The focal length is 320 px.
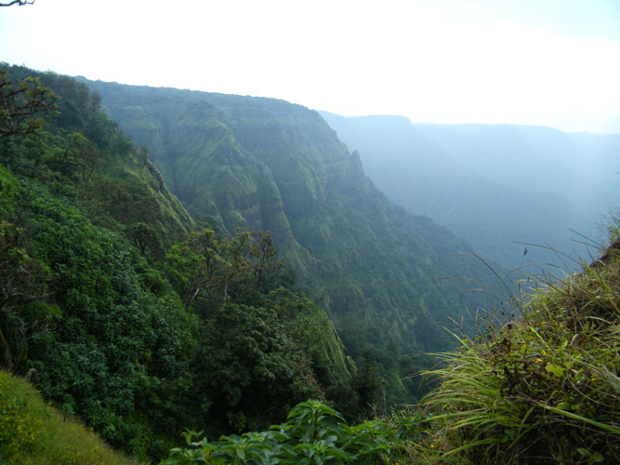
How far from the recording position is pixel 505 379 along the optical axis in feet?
4.93

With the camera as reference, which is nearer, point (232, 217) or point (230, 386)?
point (230, 386)

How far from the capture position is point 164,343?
35.3 ft

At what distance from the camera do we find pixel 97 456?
474 cm

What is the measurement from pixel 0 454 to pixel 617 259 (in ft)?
20.6

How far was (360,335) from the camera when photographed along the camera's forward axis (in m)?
54.1

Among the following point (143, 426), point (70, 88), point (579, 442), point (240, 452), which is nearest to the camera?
point (579, 442)

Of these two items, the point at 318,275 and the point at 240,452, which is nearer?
the point at 240,452

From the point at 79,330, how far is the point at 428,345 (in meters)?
73.9

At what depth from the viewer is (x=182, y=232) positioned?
3253 centimetres

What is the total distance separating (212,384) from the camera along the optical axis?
30.1 feet

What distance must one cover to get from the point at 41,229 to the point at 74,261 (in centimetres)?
140

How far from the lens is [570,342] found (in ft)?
5.53

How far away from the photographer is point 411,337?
72.6 meters

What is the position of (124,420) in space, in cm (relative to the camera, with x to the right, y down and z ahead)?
(-436, 441, 759)

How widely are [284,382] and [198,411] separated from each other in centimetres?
251

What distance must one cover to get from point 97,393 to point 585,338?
9.28m

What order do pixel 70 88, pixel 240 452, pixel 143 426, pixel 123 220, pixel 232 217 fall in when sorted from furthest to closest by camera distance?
1. pixel 232 217
2. pixel 70 88
3. pixel 123 220
4. pixel 143 426
5. pixel 240 452

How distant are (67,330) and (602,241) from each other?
34.9ft

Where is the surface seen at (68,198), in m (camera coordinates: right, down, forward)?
(-10.89, -1.53, 14.61)

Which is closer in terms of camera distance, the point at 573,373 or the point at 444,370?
the point at 573,373

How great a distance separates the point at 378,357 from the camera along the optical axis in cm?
4581

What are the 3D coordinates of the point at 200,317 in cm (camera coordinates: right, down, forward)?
(-597, 463, 1764)
